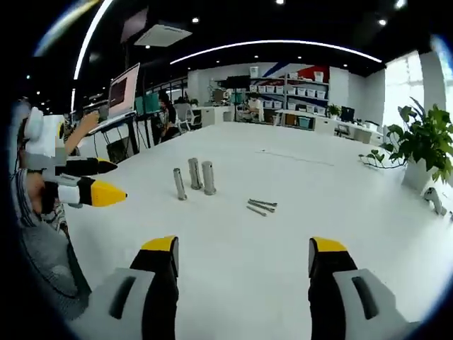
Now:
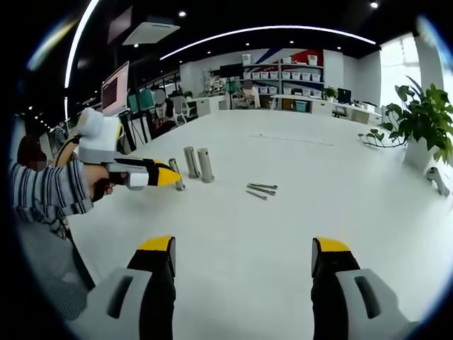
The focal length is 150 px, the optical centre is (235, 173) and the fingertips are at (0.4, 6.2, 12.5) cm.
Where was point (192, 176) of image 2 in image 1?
[195, 187]
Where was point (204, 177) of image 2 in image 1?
[206, 189]
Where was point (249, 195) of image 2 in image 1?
[249, 211]
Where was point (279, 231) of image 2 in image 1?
[277, 246]
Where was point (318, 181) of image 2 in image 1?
[316, 200]
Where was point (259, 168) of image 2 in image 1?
[260, 184]
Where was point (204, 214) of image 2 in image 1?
[205, 226]
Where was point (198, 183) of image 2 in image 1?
[200, 195]
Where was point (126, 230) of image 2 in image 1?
[126, 234]
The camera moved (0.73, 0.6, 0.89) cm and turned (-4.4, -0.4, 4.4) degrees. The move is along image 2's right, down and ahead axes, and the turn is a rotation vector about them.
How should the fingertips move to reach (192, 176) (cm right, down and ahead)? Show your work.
Same point in image 1: (195, 187)
Lens distortion: small
With the camera's turn undone = (195, 187) rotated by (4.4, 0.4, -4.4) degrees = (197, 178)
Parallax in x = 197 - 192 = 5 px, too small to triangulate
Depth ≈ 30.3 cm
Right of the camera = (x - centre x) · depth / focal length = (192 - 235) · 30.3 / 150 = -8.7 cm
Down from the camera = (y - centre y) · depth / focal length = (176 - 173) · 30.3 / 150 = 0.6 cm
Offset = (right, down, depth) - fingertips = (-8.7, 0.6, 30.3) - (0.4, 6.2, 12.5) = (-9.1, -5.6, 17.8) cm
Between the fingers? no
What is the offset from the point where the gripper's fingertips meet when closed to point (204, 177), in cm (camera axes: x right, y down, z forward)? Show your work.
Same point in image 1: (206, 189)
Lens distortion: small
With the camera's turn undone = (206, 189) rotated by (4.4, 0.4, -4.4) degrees = (208, 180)
Parallax in x = 208 - 204 = 4 px, too small to triangulate
Depth ≈ 28.4 cm
Right of the camera = (x - centre x) · depth / focal length = (204 - 235) · 28.4 / 150 = -5.9 cm
Down from the camera = (y - centre y) · depth / focal length = (177 - 173) · 28.4 / 150 = 0.8 cm
Offset = (right, down, depth) - fingertips = (-5.9, 0.8, 28.4) - (0.4, 6.2, 12.5) = (-6.3, -5.4, 15.9) cm
Between the fingers? no
